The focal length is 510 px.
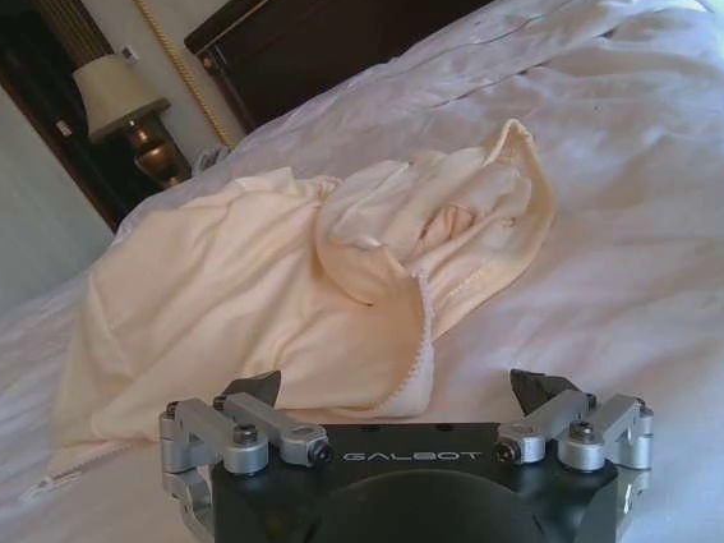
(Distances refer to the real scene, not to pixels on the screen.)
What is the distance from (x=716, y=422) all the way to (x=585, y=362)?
5.4cm

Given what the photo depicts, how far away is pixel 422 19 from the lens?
183.4 cm

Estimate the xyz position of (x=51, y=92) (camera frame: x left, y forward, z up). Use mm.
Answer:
(2124, 3438, 1225)

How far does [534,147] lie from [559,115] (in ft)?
0.319

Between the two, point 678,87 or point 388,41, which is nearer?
point 678,87

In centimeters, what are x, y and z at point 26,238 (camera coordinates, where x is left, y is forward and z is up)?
(220.1, 330.8, 21.8)

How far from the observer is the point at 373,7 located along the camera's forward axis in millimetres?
1887

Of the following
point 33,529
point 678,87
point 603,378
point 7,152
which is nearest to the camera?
point 603,378

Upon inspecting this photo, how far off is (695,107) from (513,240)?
20.4cm

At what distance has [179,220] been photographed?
394 mm

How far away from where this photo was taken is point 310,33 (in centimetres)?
206.5

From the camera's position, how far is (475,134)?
60.5 centimetres

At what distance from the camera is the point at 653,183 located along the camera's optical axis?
1.049 feet

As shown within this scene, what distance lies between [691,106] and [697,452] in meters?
0.331

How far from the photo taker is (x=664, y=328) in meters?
0.210

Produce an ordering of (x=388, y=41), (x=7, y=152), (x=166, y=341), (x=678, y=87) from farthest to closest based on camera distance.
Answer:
(x=7, y=152), (x=388, y=41), (x=678, y=87), (x=166, y=341)

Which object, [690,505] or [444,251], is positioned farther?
[444,251]

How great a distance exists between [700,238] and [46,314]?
44.33 inches

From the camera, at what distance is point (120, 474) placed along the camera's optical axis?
29.8cm

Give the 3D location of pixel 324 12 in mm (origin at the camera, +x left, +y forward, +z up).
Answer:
(147, 1984, 1032)

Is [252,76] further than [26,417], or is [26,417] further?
[252,76]

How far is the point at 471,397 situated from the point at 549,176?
0.237 meters

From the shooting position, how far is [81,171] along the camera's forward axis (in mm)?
3535
